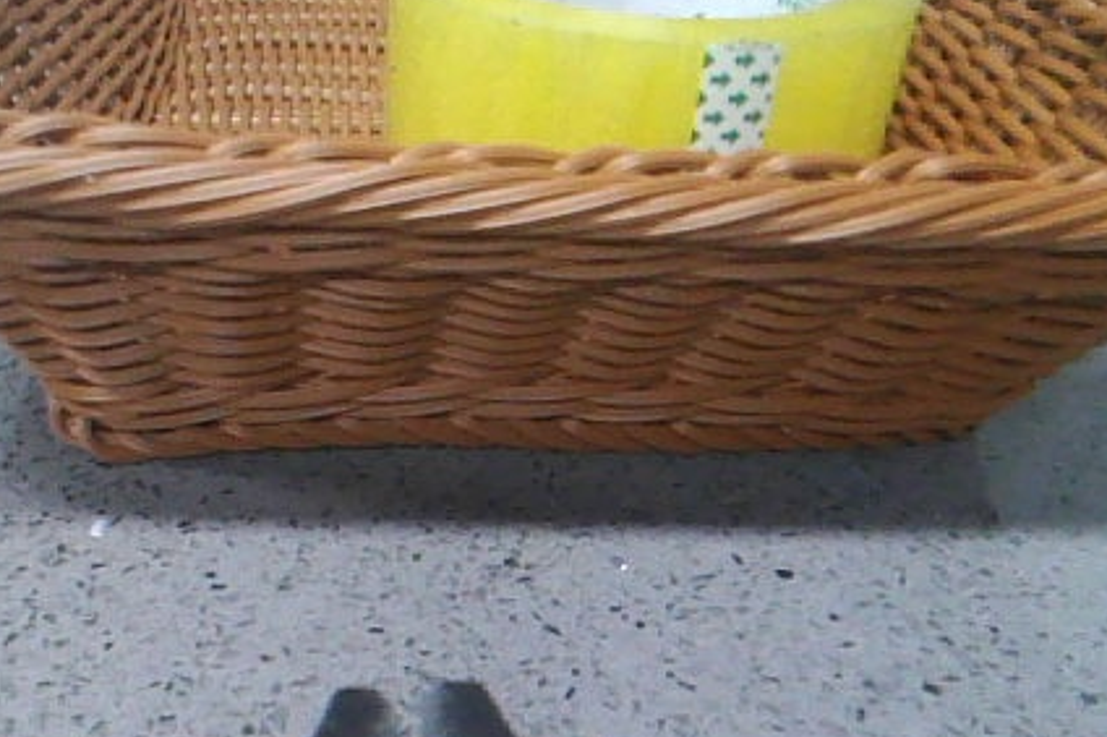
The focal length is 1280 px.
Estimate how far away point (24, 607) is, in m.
0.200
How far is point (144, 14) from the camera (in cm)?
37.1
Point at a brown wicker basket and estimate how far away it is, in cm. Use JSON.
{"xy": [486, 294], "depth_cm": 19.5}
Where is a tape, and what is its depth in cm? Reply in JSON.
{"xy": [648, 37], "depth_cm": 23.4}
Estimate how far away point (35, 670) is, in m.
0.189
